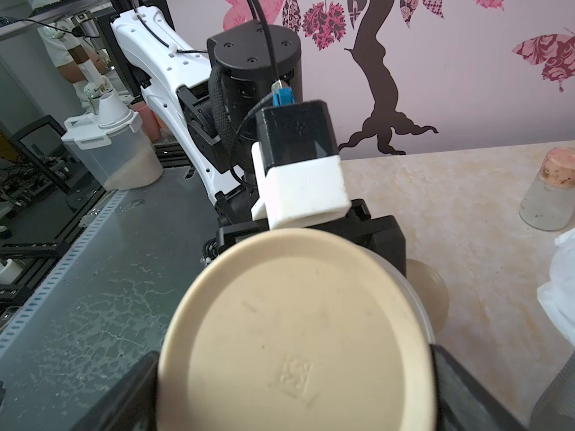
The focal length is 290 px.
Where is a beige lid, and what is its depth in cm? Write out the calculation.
Position in the image: (296, 377)
Endpoints: (162, 350), (429, 350)
Size in pixels = 429 - 162 = 267 px
Physical size ~ 7.7 cm
Distance from the camera = focal length * physical size / size in pixels = 290 * 7.7 / 267 = 8.4 cm
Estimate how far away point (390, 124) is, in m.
0.703
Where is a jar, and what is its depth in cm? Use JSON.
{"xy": [547, 206], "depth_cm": 44.8}
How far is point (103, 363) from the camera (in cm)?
45.7
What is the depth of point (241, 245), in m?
0.096
